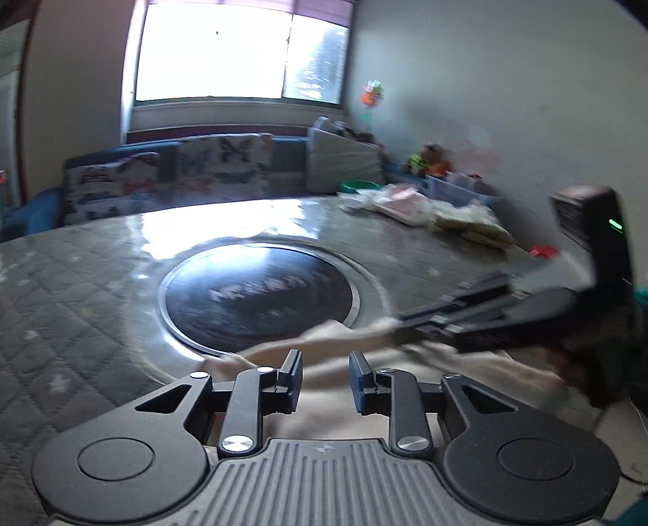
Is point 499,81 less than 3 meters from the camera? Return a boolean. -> True
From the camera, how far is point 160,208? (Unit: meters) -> 1.49 meters.
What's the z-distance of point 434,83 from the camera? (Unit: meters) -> 1.77 meters.
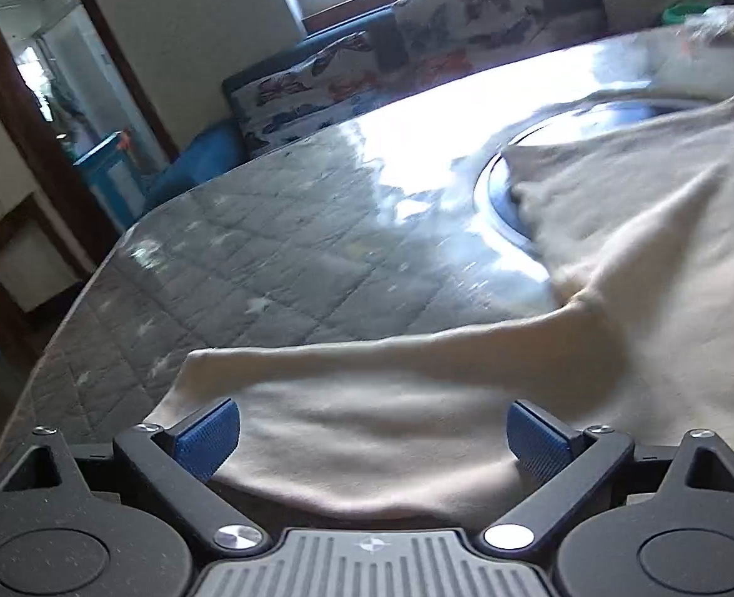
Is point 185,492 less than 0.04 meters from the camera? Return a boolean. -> False
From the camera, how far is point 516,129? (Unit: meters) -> 0.38 meters.
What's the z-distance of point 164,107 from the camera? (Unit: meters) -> 1.88 meters.
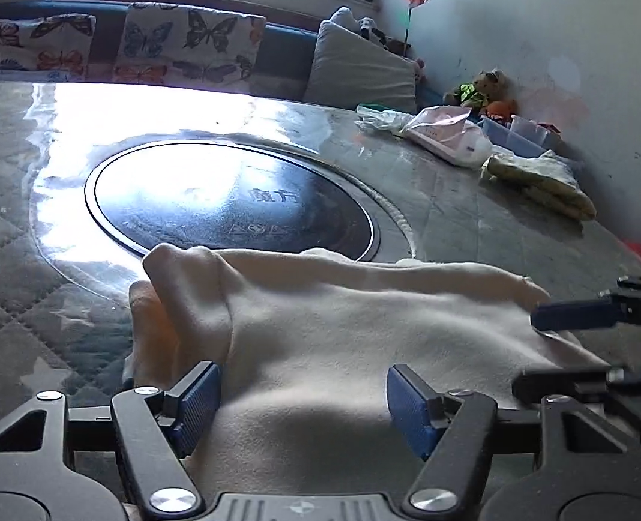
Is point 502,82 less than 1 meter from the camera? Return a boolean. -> False
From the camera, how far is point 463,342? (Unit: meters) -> 0.20 meters.
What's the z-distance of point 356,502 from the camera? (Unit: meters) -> 0.06 meters.
